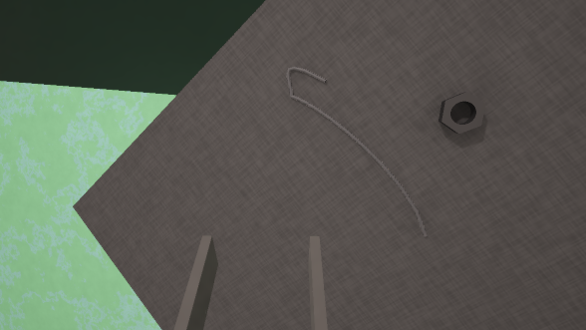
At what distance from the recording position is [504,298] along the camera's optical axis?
365 millimetres

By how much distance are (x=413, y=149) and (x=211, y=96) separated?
0.271 m

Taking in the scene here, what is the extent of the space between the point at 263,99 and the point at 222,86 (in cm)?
6.2

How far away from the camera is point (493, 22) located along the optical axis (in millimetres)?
323

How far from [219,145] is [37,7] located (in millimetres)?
411

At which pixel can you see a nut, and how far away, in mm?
(472, 119), 328 mm

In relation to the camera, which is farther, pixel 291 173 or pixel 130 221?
pixel 130 221

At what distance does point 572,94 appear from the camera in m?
0.315

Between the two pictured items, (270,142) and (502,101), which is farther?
(270,142)

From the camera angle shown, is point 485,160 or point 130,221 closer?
point 485,160

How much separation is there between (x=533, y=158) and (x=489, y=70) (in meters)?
0.105

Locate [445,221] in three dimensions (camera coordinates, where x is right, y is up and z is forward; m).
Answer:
(0.181, -0.067, 0.368)

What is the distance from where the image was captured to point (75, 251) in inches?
66.68

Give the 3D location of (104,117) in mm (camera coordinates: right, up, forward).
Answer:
(-920, 233, 1493)

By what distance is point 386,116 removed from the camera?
36.7cm

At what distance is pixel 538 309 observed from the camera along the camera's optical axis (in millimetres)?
357

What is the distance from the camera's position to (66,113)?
1553 millimetres

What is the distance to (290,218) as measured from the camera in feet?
1.384
